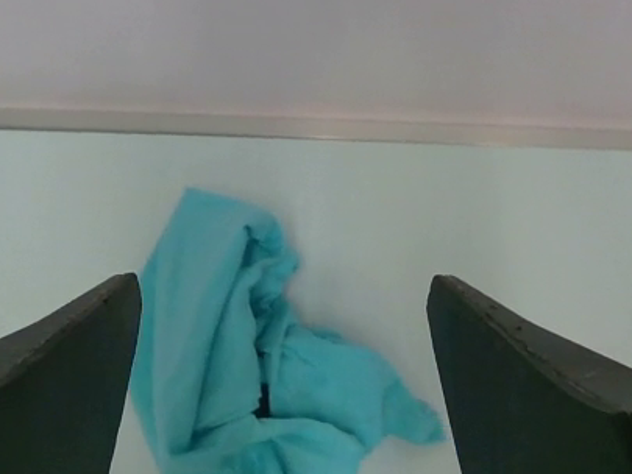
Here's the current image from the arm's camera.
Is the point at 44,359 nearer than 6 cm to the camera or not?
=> No.
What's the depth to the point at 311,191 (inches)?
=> Close to 21.5 in.
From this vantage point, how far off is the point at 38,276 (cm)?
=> The point at 38,276 sits about 52.7 cm away.
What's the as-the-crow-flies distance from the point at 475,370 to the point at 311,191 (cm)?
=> It's about 43.4 cm.
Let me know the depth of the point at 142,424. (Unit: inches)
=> It's 17.5 in away.
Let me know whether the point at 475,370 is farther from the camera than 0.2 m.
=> No.
